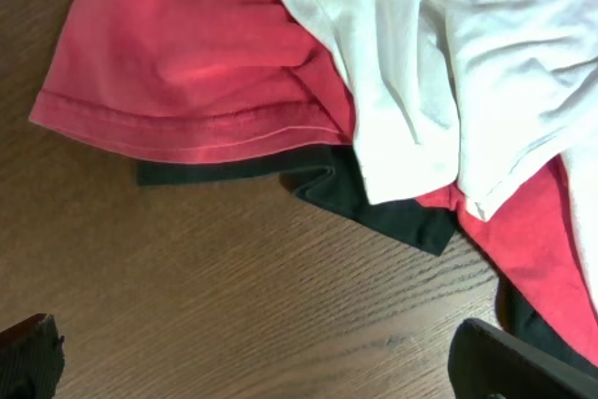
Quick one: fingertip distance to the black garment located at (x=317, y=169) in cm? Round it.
11
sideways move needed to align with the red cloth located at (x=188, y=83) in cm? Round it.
left: 3
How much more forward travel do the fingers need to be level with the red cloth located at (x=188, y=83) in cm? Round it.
13
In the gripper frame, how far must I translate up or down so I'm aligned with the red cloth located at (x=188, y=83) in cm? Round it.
up: 3
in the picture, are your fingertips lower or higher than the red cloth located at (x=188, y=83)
lower
